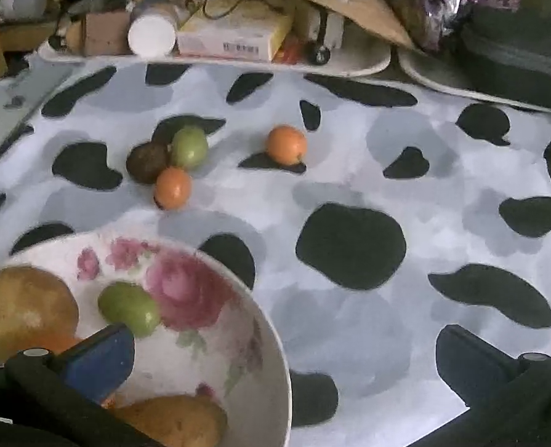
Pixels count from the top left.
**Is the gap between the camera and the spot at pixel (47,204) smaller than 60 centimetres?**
Yes.

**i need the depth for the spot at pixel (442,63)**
46 centimetres.

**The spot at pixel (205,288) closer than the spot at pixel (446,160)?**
Yes.

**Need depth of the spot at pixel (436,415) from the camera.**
20 centimetres.

